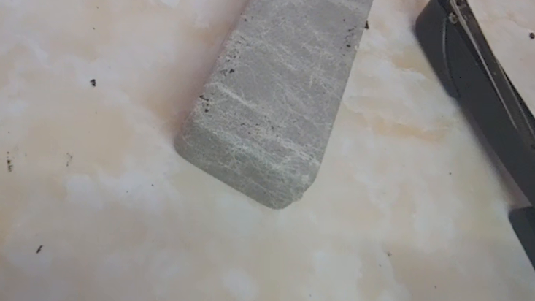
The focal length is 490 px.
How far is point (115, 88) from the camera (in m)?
0.257
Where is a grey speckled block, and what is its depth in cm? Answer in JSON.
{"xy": [255, 131], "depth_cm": 22.5}
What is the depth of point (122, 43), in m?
0.272
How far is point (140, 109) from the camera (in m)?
0.256
